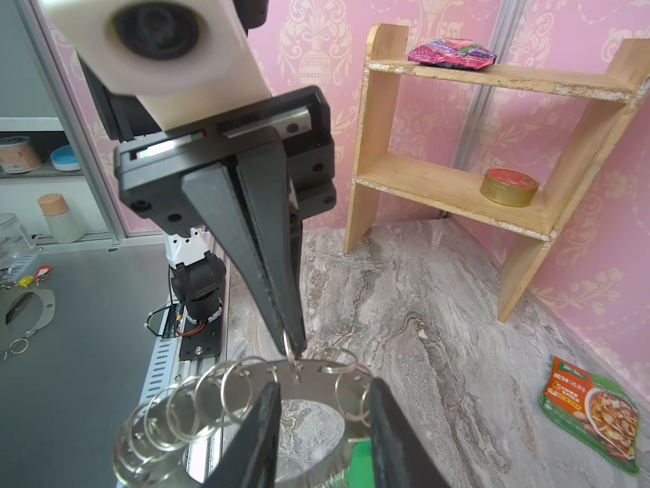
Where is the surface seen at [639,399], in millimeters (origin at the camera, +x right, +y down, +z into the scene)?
(564, 262, 498)

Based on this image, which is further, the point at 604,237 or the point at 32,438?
the point at 604,237

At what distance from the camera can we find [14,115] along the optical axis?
60.5cm

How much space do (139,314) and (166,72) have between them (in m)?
0.626

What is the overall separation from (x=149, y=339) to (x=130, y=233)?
365 mm

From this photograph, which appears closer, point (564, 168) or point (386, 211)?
point (564, 168)

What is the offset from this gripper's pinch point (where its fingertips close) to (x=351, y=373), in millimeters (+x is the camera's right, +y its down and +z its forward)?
(12, -1, 12)

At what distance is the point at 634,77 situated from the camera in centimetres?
36.4

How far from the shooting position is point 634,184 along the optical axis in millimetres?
490

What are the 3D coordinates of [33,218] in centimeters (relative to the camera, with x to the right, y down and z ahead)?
(-77.5, -6.5, 72.1)

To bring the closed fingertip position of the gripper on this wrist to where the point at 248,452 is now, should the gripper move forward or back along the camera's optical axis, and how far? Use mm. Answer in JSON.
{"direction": "back", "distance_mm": 31}

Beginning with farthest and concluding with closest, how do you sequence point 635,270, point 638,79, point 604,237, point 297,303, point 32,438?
point 604,237 → point 635,270 → point 32,438 → point 638,79 → point 297,303

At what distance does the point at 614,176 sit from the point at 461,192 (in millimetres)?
264

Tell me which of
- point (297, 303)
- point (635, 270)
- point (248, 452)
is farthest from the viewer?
point (635, 270)

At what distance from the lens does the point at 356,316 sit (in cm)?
59.3

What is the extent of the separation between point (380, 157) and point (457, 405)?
1.752ft

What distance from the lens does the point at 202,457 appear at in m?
0.392

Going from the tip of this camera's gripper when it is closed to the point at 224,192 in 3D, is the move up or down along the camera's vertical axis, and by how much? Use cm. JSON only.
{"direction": "up", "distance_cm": 6.8}

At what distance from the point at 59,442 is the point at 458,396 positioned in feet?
2.016

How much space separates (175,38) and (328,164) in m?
0.095

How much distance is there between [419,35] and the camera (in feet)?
2.172

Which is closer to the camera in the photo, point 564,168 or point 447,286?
point 564,168

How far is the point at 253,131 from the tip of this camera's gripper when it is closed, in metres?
0.100

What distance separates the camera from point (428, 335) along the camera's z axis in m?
0.568

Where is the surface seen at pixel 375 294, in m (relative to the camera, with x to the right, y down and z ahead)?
(0.119, 0.110, 0.645)

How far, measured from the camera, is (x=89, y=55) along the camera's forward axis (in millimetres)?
60

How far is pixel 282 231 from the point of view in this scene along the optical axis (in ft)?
0.369
